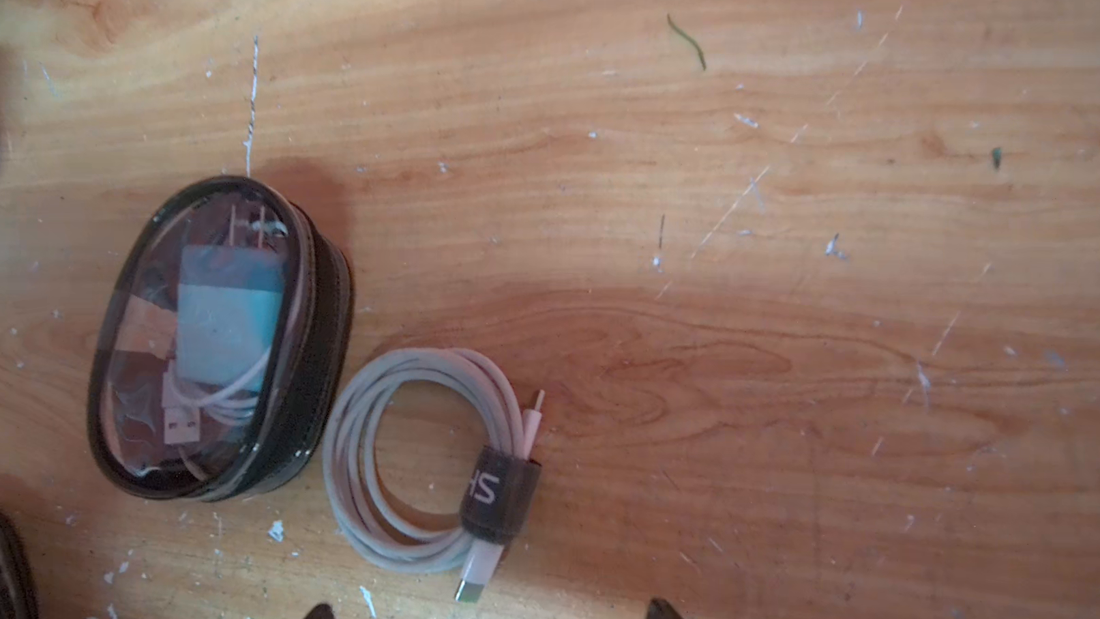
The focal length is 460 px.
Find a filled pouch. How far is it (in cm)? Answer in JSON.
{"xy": [220, 334], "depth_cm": 15.8}
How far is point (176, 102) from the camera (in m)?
0.229
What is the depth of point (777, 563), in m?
0.131
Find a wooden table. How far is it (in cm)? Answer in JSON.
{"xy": [842, 320], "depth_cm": 13.9}
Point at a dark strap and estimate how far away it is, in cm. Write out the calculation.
Pixel: (493, 490)
Opposite edges: (468, 488), (529, 507)
Span in the image = √((529 - 468)² + (507 - 488)²) = 64 px
Physical span ≈ 1.9 cm
Depth = focal length · physical span / span in the image = 460 · 1.9 / 64 = 13.7 cm
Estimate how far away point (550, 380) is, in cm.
15.8
